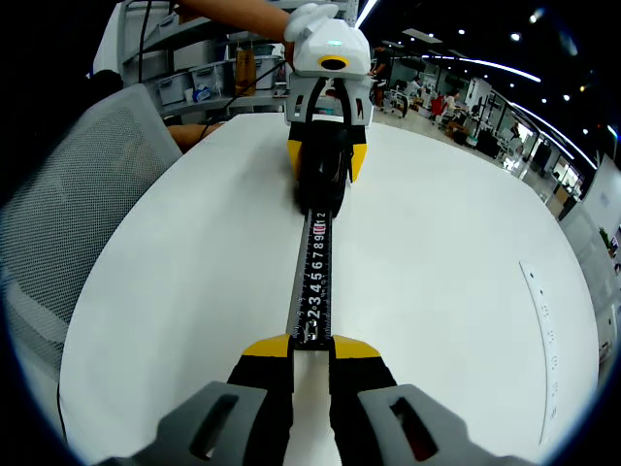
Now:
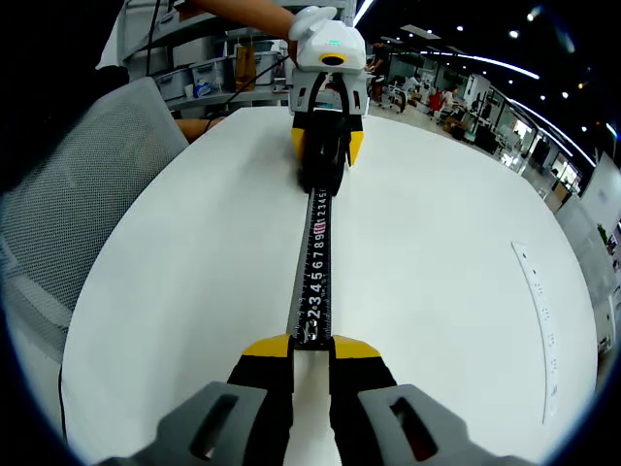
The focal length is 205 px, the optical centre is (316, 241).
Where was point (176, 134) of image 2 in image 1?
[168, 143]
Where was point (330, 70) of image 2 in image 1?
[330, 75]
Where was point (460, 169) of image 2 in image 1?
[465, 178]
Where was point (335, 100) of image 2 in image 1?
[336, 107]
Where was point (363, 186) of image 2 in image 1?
[365, 201]
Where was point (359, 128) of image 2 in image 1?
[362, 140]
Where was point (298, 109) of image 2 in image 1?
[295, 118]
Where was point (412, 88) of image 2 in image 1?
[414, 93]
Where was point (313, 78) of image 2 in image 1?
[312, 84]
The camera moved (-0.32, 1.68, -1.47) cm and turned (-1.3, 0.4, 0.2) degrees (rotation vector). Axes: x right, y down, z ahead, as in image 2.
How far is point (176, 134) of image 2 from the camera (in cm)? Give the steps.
In image 1: (168, 143)
Lens distortion: too large to triangulate
Depth ~ 28.4 cm
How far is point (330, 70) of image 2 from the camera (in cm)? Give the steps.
In image 1: (330, 75)
Lens distortion: too large to triangulate
Depth ~ 18.3 cm
